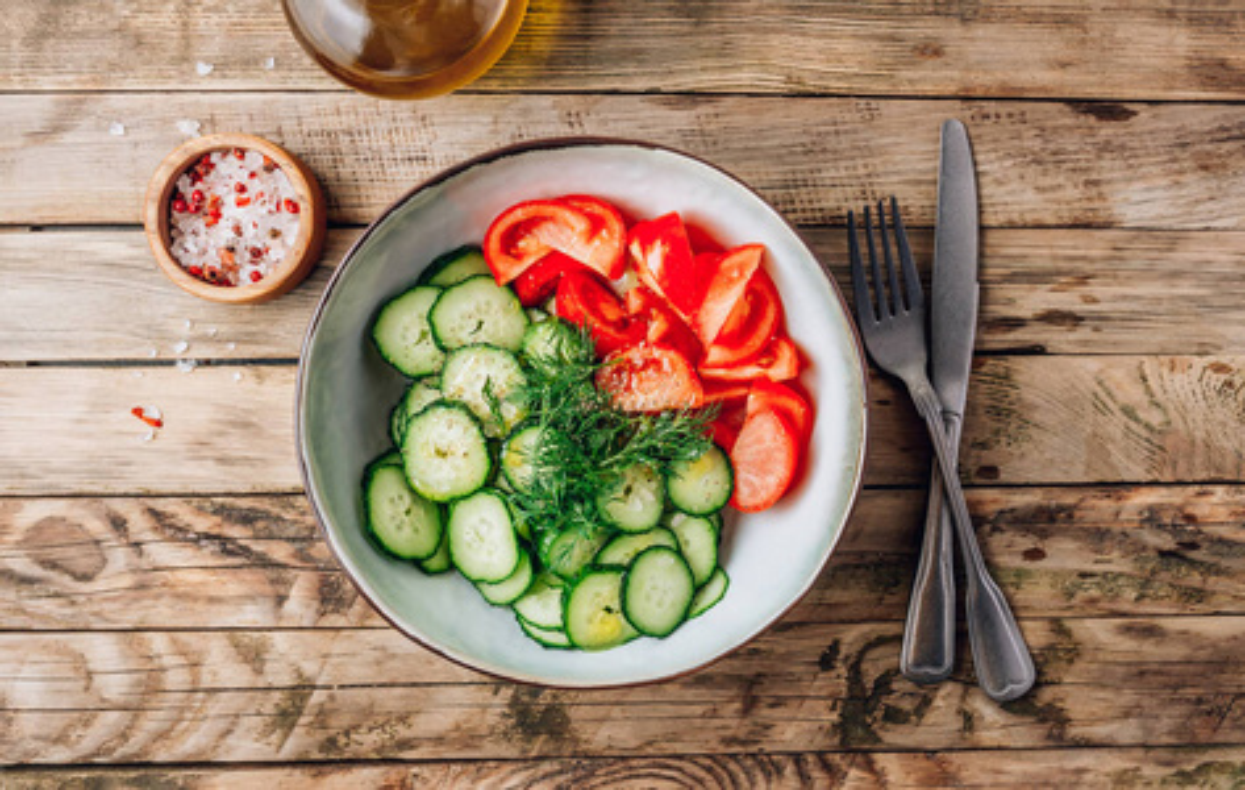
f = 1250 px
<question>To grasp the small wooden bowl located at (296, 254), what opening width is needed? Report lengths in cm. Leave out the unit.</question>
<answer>7.2</answer>
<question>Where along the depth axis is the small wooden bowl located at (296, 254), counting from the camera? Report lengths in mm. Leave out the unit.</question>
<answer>494</answer>
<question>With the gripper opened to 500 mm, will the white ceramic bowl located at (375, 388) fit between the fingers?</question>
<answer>Yes.</answer>
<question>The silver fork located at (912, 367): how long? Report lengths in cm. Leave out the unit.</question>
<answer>21.2</answer>
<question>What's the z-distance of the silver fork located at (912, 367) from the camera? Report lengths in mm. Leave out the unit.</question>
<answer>506</answer>
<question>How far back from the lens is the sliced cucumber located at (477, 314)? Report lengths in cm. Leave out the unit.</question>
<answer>47.3</answer>
